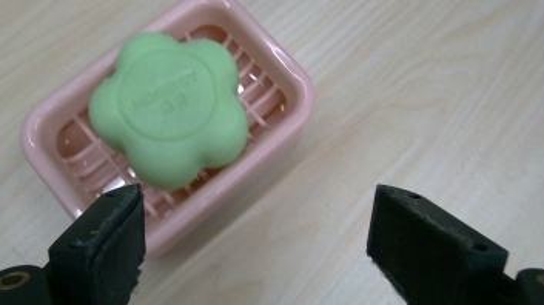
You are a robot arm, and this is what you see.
(1) I want to know how far the pink soap dish at pixel (82,168) is from the camera.
Solution: 15.8 cm.
(2) Do you know how wide the green flower-shaped soap at pixel (167,116) is?
Solution: 6.2 cm.
